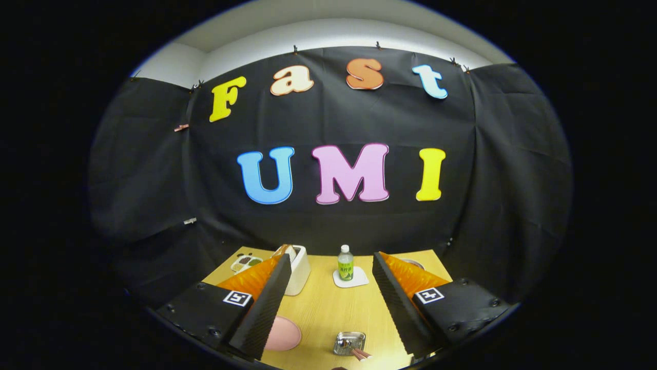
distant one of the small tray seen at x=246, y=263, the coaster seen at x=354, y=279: small tray
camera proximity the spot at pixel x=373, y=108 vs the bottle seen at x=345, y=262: bottle seen at x=345, y=262
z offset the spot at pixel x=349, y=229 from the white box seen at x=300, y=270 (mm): 277
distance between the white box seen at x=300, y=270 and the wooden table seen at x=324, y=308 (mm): 203
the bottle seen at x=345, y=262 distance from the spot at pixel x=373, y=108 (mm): 808
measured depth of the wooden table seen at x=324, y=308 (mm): 477
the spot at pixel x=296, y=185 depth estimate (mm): 836
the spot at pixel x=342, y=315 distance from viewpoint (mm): 426
